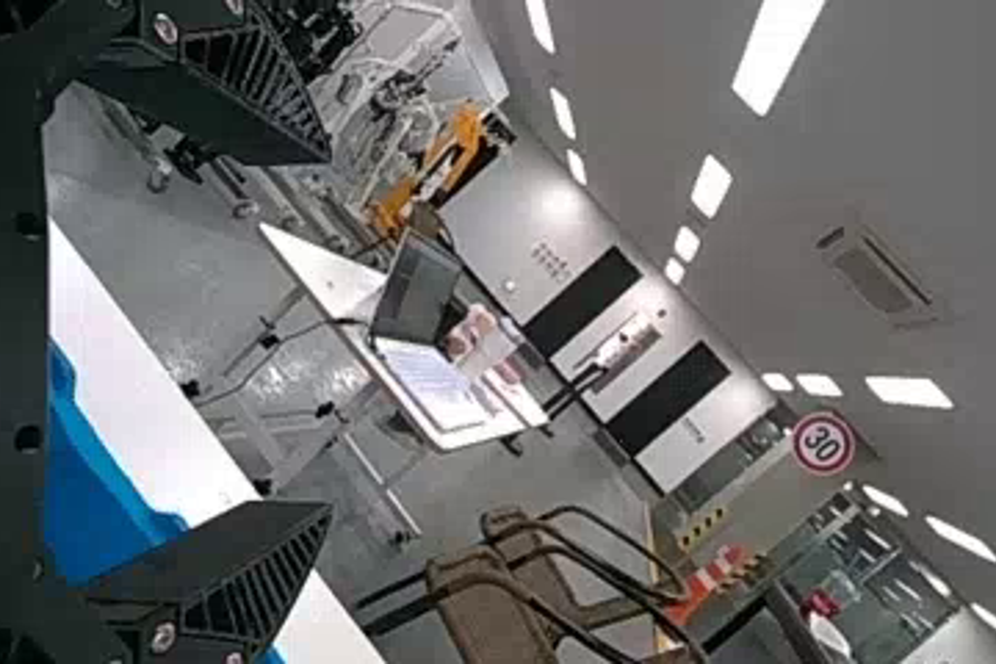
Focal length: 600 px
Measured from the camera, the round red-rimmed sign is 4.56 m away.
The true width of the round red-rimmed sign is 0.49 m.
